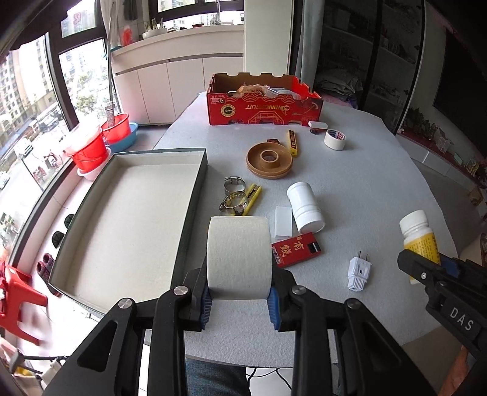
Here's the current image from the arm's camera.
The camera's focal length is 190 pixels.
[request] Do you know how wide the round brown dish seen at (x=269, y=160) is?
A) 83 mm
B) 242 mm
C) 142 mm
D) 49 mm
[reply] A) 83 mm
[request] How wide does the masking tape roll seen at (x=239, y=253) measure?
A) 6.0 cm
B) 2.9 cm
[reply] B) 2.9 cm
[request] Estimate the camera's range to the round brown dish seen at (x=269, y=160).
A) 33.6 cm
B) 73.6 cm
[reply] A) 33.6 cm
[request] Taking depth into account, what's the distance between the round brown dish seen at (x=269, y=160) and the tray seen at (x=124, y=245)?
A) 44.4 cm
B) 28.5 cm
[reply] B) 28.5 cm
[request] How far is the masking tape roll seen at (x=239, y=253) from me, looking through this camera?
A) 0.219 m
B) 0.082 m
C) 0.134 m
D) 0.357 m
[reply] B) 0.082 m
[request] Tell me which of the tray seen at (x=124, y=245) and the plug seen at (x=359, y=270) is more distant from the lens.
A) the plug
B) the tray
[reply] B) the tray
